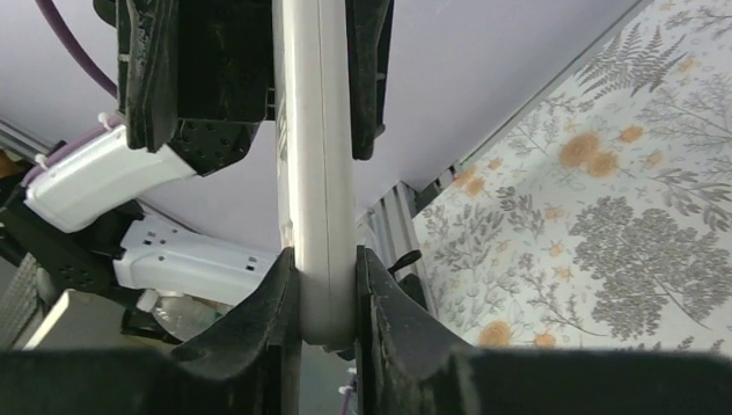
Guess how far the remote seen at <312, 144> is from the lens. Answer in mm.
126 millimeters.

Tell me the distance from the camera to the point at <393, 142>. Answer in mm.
775 millimeters.

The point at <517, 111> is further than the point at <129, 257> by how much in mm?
246 millimeters.

